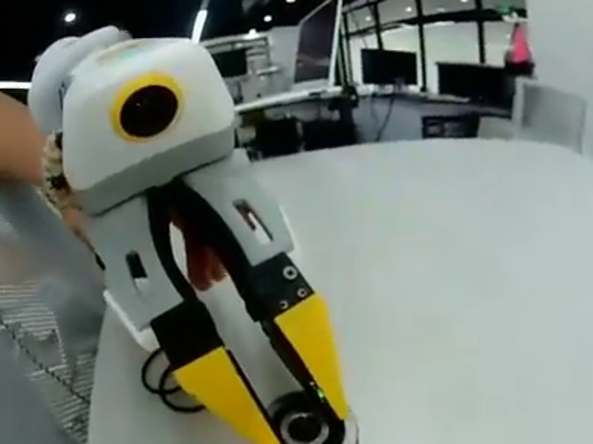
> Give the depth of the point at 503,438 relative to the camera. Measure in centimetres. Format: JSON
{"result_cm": 9.8}
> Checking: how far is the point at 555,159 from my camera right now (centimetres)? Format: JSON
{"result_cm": 59.3}
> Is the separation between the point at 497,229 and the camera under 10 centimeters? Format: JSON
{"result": false}
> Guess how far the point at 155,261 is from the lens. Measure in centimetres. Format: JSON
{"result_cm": 12.2}
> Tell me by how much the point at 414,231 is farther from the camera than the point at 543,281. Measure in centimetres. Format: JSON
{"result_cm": 8.6}
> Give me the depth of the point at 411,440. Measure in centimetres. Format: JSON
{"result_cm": 10.9}
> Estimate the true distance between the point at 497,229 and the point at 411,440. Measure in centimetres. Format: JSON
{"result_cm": 24.1}
